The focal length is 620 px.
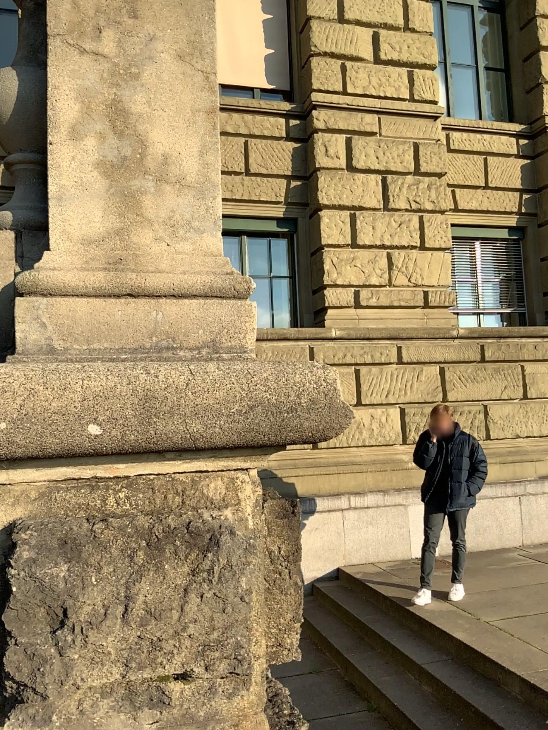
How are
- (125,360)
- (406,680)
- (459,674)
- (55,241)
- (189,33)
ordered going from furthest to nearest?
(406,680) > (459,674) > (189,33) > (55,241) > (125,360)

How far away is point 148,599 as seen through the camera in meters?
0.98

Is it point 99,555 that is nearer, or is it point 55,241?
point 99,555

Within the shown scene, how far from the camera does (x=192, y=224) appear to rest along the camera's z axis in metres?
1.19

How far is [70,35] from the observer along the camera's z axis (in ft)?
3.81

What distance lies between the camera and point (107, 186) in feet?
3.81

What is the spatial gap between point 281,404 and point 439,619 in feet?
15.1

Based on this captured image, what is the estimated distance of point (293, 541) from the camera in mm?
1174

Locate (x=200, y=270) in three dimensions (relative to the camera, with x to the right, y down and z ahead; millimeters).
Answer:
(-137, -177, 1157)

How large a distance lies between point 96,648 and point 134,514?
20 cm

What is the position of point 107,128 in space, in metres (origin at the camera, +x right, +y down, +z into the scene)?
(-0.31, -0.45, 1.16)

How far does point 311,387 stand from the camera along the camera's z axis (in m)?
1.01

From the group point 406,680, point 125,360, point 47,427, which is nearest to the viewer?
point 47,427

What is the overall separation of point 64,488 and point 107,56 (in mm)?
807

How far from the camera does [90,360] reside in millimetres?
1044

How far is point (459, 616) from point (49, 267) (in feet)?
15.7

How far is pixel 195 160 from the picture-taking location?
119cm

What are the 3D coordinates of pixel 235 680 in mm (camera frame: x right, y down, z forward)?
(-65, 531, 1050)

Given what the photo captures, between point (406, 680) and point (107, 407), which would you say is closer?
point (107, 407)

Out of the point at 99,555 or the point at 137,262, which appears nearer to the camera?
the point at 99,555

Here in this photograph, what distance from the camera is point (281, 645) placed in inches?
46.3

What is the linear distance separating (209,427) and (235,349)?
197mm

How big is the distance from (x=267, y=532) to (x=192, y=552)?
195 millimetres
